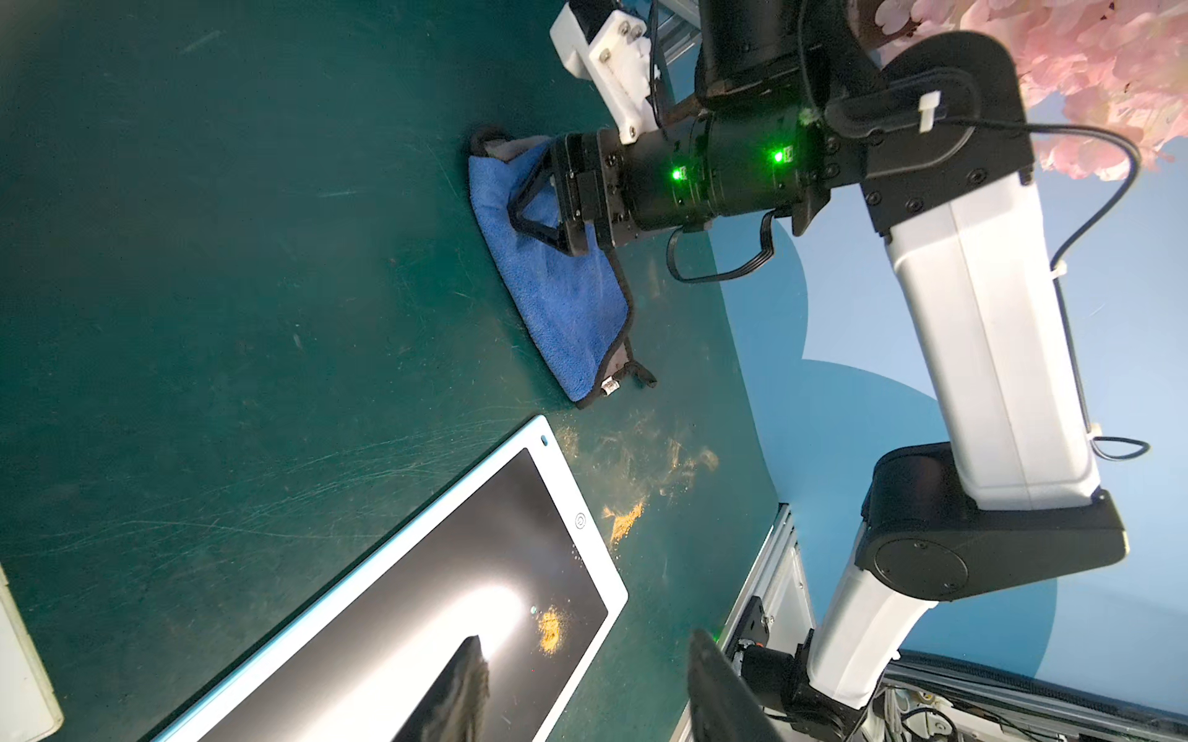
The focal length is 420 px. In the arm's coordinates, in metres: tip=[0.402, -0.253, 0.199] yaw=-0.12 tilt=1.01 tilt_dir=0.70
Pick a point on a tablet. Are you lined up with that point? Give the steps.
Tablet: pixel (497, 565)
Going straight down, the gripper lands at: (330, 550)
Error right in the image ~ 0.104 m
Error up in the image ~ -0.020 m
Image right, in the arm's axes = (cos(yaw), sin(yaw)) = (cos(-0.12), sin(-0.12)) = (0.993, -0.120)
Image up, in the arm's axes = (-sin(yaw), cos(yaw)) = (0.120, 0.993)
Move = error right * image right + error up * image up = 0.104 * (0.993, -0.120) + (-0.020) * (0.120, 0.993) = (0.101, -0.032) m
Goal = tip + move = (0.402, -0.253) + (0.101, -0.032) = (0.503, -0.285) m
Distance to move = sqrt(0.101**2 + (-0.032)**2) = 0.106 m
Lined up (within 0.02 m)? 0.106 >= 0.02, so no
